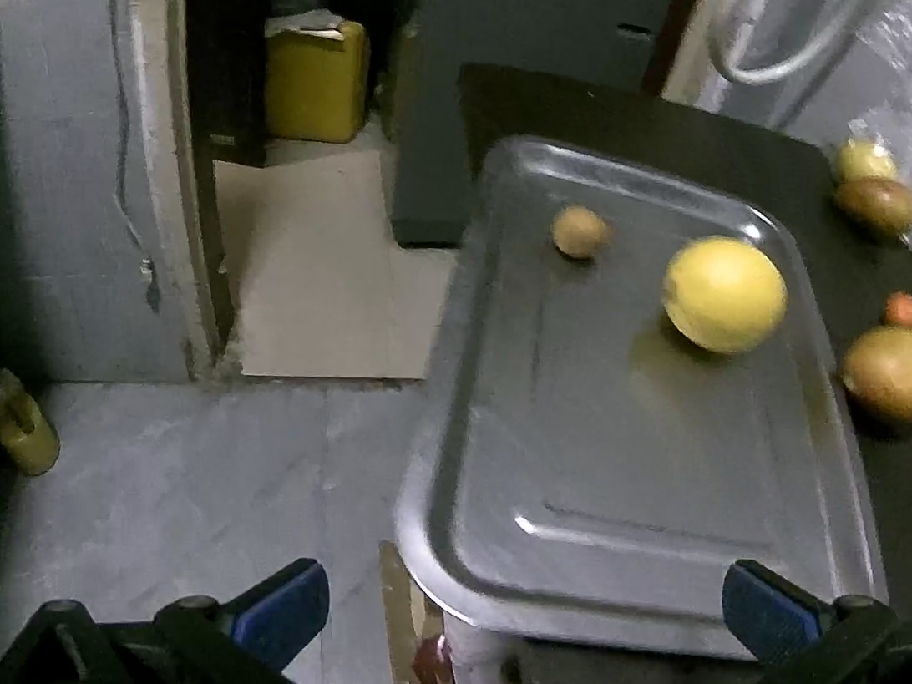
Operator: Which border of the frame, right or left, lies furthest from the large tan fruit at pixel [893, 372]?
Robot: left
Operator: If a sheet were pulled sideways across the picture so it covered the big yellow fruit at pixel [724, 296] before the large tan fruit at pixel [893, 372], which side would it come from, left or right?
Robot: left
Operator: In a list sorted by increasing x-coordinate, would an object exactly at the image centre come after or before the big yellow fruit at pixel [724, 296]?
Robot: before
